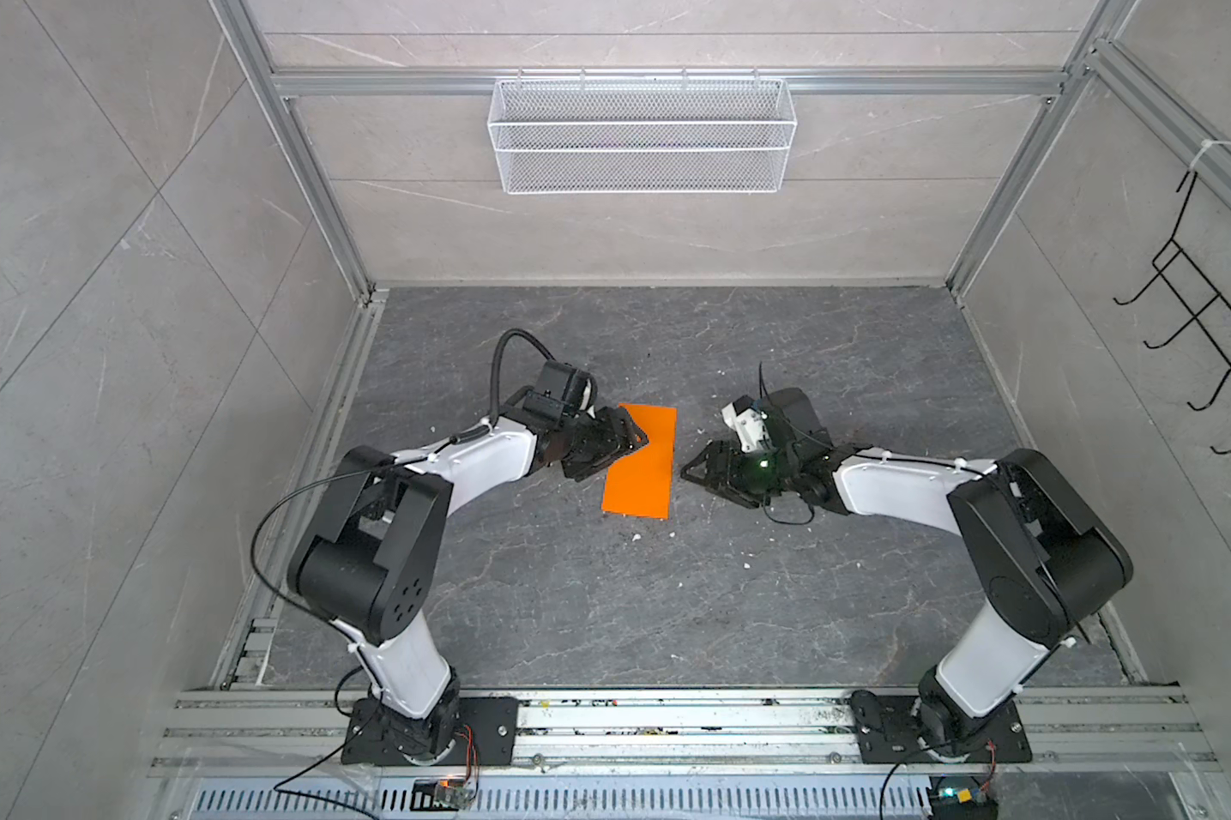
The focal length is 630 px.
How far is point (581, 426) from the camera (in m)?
0.821
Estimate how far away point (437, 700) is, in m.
0.643
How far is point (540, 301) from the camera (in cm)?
121.7
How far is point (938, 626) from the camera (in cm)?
83.2
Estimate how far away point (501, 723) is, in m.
0.749
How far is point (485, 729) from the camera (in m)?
0.744
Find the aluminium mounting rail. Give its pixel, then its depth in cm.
(238, 728), 76.3 cm
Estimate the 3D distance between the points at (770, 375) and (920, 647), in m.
0.461
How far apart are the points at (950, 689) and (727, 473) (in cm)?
32.4
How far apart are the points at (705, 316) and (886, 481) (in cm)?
61.2
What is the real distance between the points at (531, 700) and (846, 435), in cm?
61.0
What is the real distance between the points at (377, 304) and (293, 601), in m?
0.842
